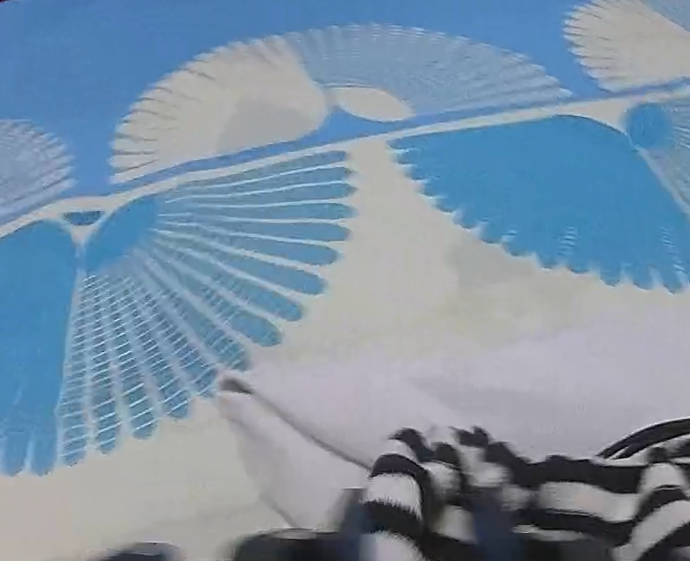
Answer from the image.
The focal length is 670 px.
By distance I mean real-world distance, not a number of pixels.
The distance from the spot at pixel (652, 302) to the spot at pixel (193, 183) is 231mm.
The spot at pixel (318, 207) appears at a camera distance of 320mm.
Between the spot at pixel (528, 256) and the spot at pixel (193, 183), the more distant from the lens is the spot at pixel (193, 183).
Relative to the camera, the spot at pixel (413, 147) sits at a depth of 351mm.
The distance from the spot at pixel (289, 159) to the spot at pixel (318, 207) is 45mm.
